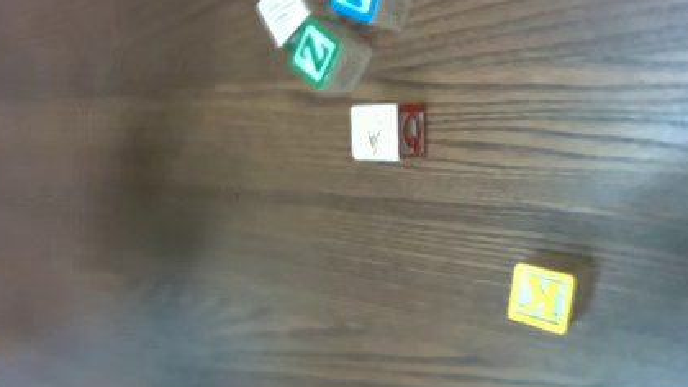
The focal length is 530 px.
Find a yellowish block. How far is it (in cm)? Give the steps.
Location: (543, 286)
Edge pixels: (512, 290), (572, 306)
Span in pixels = √((572 - 512)² + (306 - 290)²) = 62 px
Real span ≈ 2.9 cm
Distance = focal length · real span / span in pixels = 530 · 2.9 / 62 = 24.8 cm
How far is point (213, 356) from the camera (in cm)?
45.6
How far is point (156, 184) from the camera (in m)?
0.449
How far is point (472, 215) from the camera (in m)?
0.299
